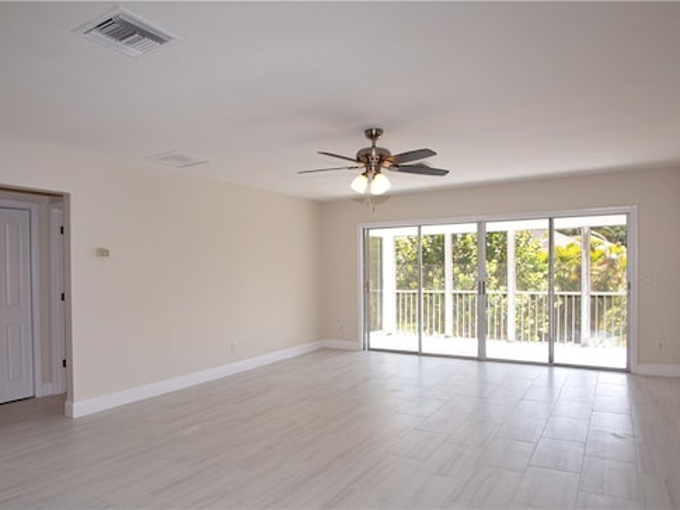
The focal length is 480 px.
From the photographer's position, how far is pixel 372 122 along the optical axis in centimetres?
378

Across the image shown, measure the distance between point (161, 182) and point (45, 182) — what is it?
132 cm

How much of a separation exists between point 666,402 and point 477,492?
3.12 m

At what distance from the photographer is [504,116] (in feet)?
12.5

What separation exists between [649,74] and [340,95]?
6.07 ft

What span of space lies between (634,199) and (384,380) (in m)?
3.83

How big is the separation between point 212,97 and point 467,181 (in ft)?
14.6

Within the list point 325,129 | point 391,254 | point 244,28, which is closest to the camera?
point 244,28

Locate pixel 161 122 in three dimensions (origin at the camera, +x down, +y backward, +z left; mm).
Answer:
(-1025, -3643, 1378)

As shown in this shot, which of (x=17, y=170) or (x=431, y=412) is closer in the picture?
(x=17, y=170)

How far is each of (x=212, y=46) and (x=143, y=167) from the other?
3.11m

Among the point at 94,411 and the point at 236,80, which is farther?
the point at 94,411

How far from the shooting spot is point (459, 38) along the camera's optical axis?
2444 mm

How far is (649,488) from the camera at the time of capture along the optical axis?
10.5 feet

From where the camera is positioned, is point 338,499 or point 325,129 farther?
point 325,129

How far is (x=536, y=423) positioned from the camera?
444 centimetres

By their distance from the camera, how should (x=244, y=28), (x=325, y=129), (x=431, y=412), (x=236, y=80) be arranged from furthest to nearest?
(x=431, y=412)
(x=325, y=129)
(x=236, y=80)
(x=244, y=28)

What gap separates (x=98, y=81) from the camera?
281 centimetres

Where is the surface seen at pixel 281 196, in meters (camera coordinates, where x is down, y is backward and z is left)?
(-0.89, -7.38, 0.91)

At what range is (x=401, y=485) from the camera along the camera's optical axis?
10.4ft

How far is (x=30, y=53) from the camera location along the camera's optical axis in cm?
239

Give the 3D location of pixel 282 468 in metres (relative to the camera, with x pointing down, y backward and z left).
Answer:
(1.51, -3.39, 0.41)

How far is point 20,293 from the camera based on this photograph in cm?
514
